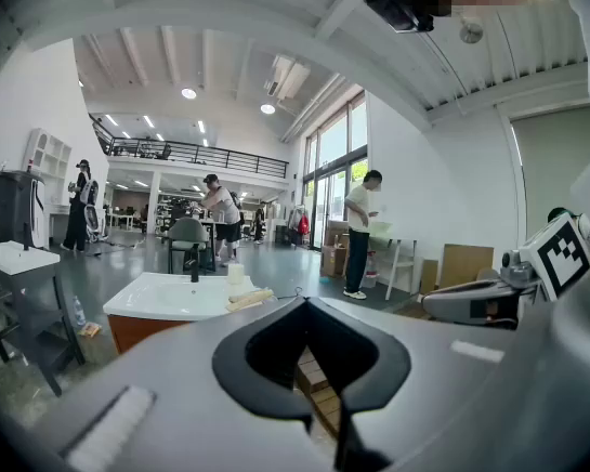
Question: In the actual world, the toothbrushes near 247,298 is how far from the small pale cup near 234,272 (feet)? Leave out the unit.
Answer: 0.8

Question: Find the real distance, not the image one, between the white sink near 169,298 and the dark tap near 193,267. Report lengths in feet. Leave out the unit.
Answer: 0.7

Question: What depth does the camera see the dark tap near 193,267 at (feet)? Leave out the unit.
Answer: 2.6

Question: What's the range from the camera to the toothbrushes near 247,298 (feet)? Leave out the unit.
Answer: 2.2

